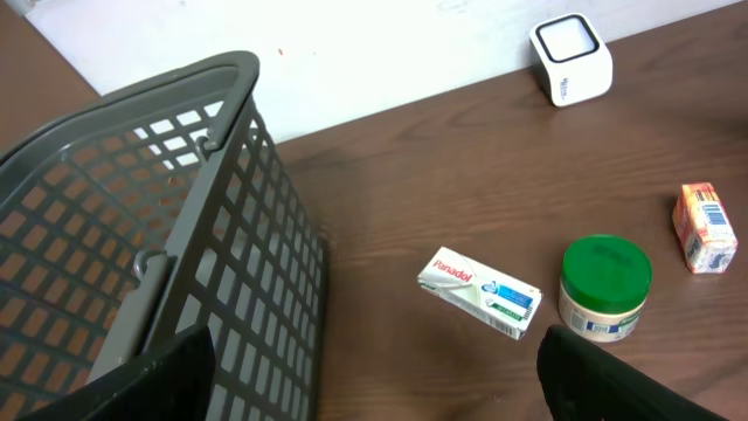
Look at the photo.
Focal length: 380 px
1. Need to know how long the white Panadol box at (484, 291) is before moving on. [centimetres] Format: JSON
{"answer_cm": 12.1}
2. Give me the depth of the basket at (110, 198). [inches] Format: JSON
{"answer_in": 17.2}
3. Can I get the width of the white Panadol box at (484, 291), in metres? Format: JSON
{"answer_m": 0.051}
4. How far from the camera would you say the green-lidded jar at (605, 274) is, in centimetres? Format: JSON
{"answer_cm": 30.7}
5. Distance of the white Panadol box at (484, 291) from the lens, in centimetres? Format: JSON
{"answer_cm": 38.8}
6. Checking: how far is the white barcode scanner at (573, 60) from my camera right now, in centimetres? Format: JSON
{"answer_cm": 53.9}
